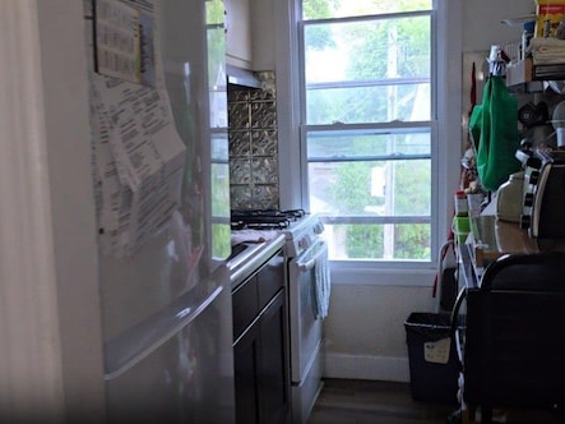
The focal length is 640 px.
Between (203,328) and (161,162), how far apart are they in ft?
1.29

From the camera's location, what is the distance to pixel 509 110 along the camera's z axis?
95.4 inches

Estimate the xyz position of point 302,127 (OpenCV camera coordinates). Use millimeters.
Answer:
(106, -447, 3388)

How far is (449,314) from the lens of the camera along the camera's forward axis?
10.3 ft

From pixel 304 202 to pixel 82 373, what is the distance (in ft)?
8.74

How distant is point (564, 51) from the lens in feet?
5.38

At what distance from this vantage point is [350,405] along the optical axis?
313 cm

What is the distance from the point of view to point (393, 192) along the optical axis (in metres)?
3.37

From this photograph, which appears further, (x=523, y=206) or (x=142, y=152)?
(x=523, y=206)

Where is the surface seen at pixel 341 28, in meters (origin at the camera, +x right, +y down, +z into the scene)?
(0.30, -0.94, 3.31)

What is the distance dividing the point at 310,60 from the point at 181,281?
242 cm

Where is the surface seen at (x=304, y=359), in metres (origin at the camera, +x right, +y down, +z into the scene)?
(0.10, 0.66, 2.88)

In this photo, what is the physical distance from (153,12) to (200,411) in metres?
0.75

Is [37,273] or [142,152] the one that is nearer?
[37,273]

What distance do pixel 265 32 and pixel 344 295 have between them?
1.43 m

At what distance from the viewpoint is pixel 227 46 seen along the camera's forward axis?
2756 millimetres

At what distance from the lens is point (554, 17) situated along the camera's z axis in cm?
178

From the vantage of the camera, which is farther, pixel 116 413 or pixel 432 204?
pixel 432 204

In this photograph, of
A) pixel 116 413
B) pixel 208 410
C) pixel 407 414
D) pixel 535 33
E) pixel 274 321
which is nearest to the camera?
pixel 116 413

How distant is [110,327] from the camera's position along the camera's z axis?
88cm

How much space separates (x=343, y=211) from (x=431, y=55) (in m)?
0.90

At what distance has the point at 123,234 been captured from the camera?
35.6 inches

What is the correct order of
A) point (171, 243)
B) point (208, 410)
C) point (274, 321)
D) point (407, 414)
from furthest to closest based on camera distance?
point (407, 414)
point (274, 321)
point (208, 410)
point (171, 243)
